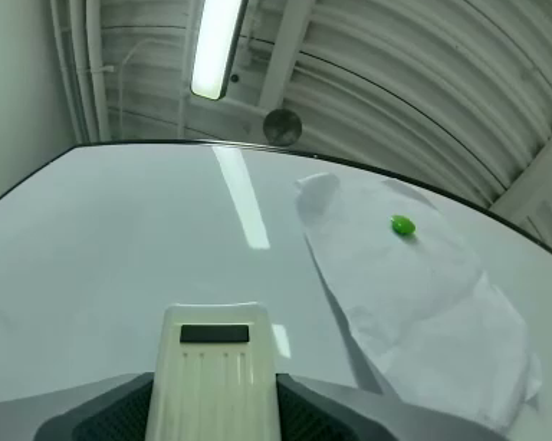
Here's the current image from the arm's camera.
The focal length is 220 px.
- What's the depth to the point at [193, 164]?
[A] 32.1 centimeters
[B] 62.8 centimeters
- [A]
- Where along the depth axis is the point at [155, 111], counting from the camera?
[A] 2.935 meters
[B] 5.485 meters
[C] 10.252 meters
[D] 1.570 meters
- [D]
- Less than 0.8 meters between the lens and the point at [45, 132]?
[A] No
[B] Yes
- [A]
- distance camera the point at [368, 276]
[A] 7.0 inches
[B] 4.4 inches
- [A]
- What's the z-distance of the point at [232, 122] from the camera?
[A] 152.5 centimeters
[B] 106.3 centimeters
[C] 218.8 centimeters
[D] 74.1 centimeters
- [A]
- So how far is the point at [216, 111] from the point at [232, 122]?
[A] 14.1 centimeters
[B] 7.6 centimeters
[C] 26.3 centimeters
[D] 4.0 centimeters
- [A]
